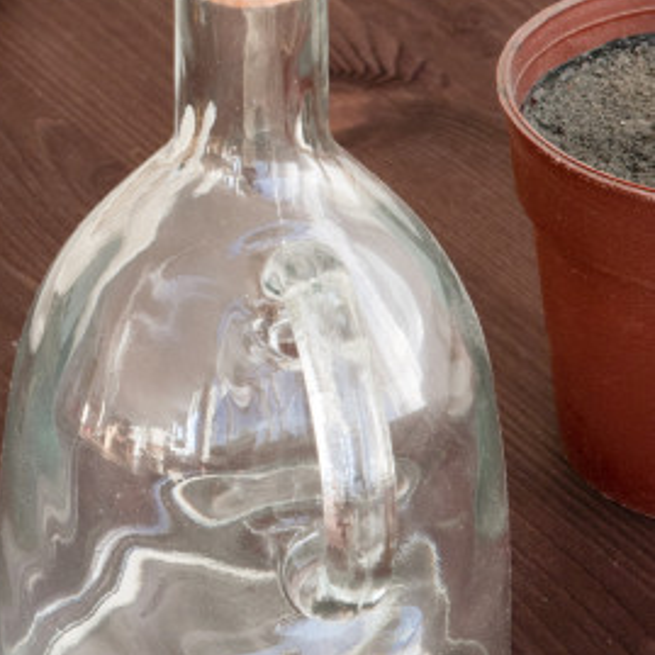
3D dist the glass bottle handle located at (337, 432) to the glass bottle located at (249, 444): 0.6 in
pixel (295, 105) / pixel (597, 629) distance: 5.3 in
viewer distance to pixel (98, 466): 27.1 in
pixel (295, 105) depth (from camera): 26.5 in
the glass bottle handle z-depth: 26.6 in
